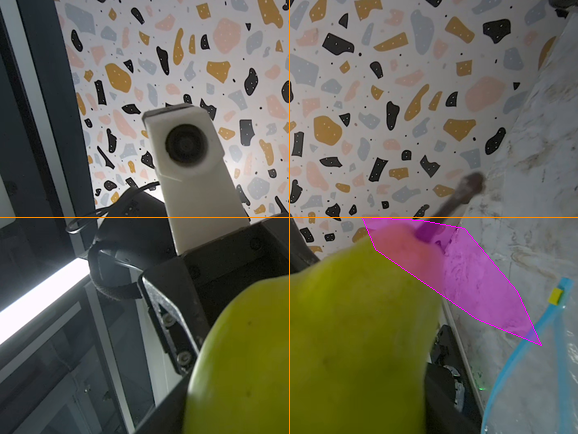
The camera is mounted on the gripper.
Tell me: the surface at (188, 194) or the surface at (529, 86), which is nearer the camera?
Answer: The surface at (188, 194)
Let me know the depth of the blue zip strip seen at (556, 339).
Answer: 25.9 cm
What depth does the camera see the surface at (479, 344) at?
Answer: 37.4 cm
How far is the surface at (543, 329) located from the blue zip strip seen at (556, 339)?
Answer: 1.9 cm
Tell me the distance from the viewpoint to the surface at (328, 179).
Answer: 63.6 cm
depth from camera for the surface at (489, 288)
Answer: 38.0 cm
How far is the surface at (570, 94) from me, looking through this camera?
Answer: 31.6 cm
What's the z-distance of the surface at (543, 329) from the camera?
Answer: 27.7 cm
